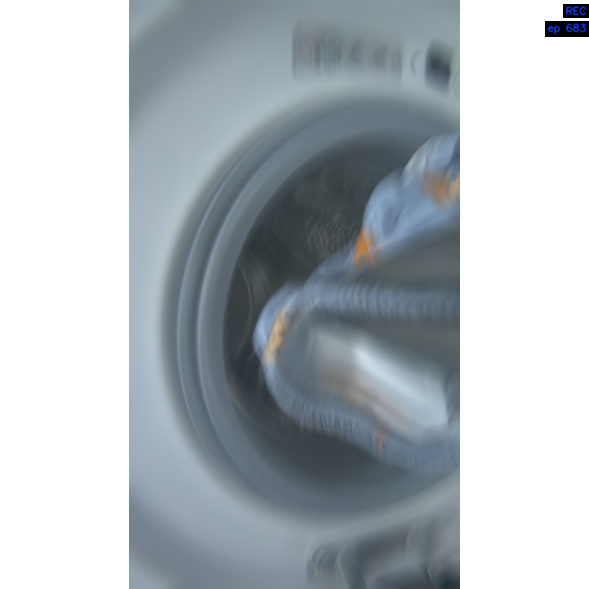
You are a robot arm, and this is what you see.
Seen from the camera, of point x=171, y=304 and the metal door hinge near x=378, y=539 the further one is the metal door hinge near x=378, y=539.
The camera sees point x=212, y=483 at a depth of 12.7 cm.
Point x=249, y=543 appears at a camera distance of 13.7 cm.
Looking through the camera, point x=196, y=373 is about 12.7 cm away.
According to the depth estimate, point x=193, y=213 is 11.6 cm from the camera.
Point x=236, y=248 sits 12.8 cm from the camera.
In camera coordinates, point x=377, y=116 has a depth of 13.8 cm.
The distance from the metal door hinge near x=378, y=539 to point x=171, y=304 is 24.0 cm.
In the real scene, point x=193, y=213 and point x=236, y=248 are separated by 2.8 cm, point to point.
